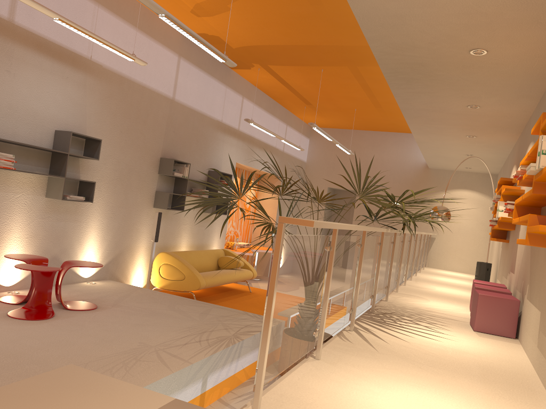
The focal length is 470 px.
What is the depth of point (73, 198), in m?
5.598
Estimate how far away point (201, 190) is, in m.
8.284
